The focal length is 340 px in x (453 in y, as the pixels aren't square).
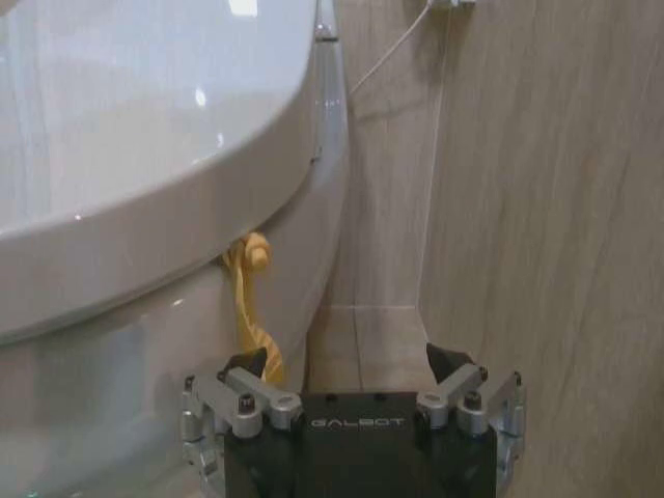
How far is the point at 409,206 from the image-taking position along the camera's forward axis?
83.8 cm

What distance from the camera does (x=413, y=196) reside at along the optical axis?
0.831 meters

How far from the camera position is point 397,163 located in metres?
0.808

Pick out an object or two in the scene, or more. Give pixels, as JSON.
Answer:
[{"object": "yellow strap", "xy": [250, 300]}, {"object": "lid", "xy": [136, 114]}]

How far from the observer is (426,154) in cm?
80.1

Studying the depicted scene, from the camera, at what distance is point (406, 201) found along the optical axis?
0.834 metres

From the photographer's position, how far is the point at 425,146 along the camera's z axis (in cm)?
79.8

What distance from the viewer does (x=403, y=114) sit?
0.779 m

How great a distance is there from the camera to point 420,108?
2.544ft
